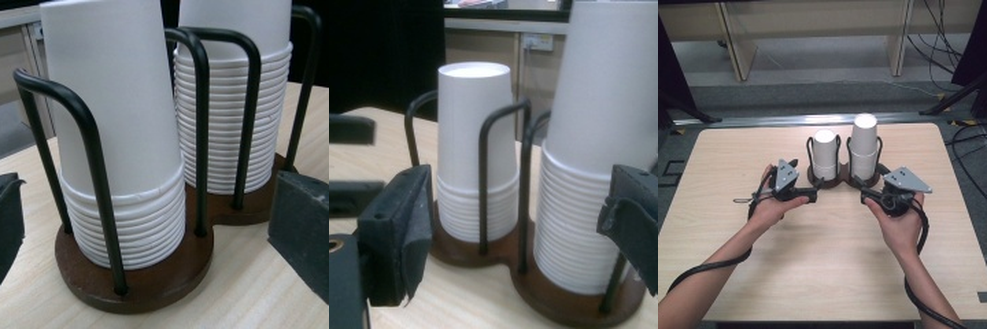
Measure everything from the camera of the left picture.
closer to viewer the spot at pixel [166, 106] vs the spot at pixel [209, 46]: the spot at pixel [166, 106]
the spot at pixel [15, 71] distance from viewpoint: 12.0 cm
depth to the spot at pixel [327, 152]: 29.8 cm
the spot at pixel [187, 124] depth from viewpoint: 21.6 cm
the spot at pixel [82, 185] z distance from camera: 15.0 cm
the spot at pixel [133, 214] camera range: 15.2 cm
